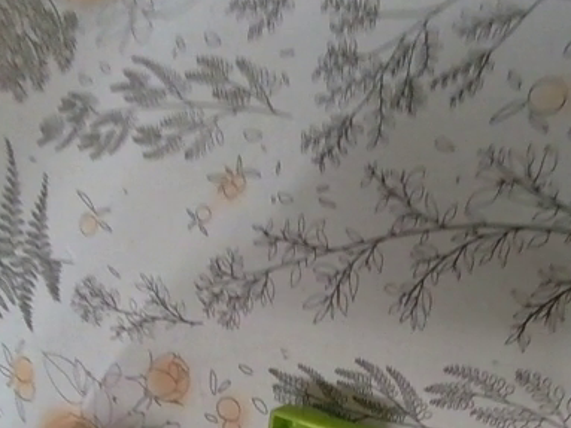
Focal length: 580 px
1. How far does the camera sit from the spot at (340, 99)? Measure in centimeters. No need to be exact. Write numbers in words.
seventeen centimetres
2. How far does the camera sit from the spot at (239, 36)? Measure in centimeters. No need to be exact. Write numbers in words.
nineteen centimetres
3. How far does the camera sit from the spot at (85, 161)? Measure in centimeters. No need to be exact. Write numbers in words.
twenty-two centimetres
4. How far does the camera sit from the spot at (479, 157)? Measure in centimeters. No need to be exact. Write numbers in words.
fifteen centimetres
